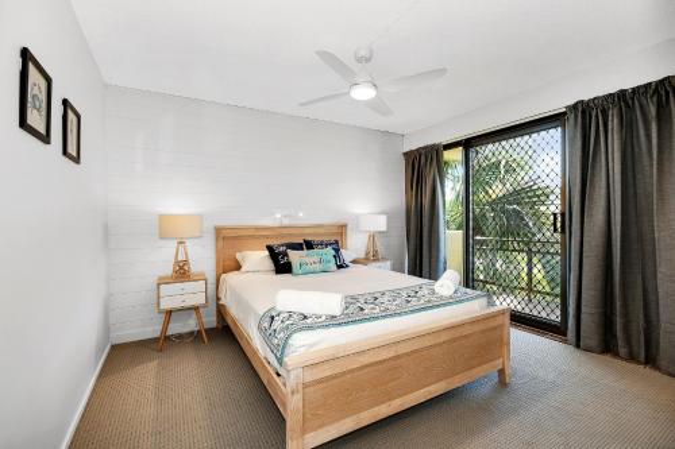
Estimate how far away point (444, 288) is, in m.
2.42
